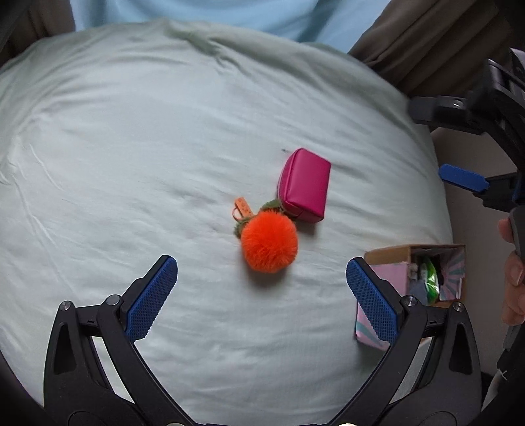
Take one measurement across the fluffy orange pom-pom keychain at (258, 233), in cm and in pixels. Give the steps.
Actual size ≈ 6.4 cm
Opposite edges: (240, 241), (292, 221)
Size in the image = √((292 - 240)² + (241 - 221)²) = 56 px
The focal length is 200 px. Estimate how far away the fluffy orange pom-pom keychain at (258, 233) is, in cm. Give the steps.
Distance from the camera = focal length · actual size / size in the image = 200 · 6.4 / 56 = 22.9 cm
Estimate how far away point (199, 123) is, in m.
0.29
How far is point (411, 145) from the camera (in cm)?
46.8
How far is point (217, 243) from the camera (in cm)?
25.3
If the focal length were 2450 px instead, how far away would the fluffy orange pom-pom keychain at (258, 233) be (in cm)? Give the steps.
Distance from the camera = focal length · actual size / size in the image = 2450 · 6.4 / 56 = 280.0 cm
